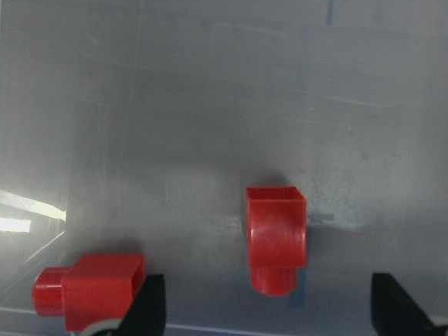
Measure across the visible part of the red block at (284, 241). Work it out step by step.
True span ≈ 3.1 cm
Edge pixels: (247, 241), (306, 241)
Span in pixels = 306 − 247 = 59 px
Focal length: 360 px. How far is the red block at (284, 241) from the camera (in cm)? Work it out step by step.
Distance = focal length × true span / span in pixels = 360 × 3.1 / 59 = 18.9 cm
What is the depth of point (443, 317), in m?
0.24
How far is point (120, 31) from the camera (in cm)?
20.8
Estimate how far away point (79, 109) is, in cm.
21.2
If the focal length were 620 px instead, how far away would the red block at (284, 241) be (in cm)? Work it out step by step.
Distance = focal length × true span / span in pixels = 620 × 3.1 / 59 = 32.6 cm
